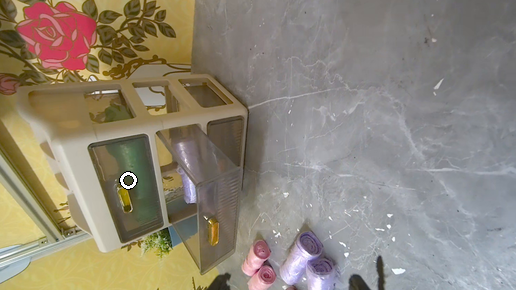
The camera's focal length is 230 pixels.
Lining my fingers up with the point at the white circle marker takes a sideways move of 22.8cm to the left.
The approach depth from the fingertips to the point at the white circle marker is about 22.2cm.
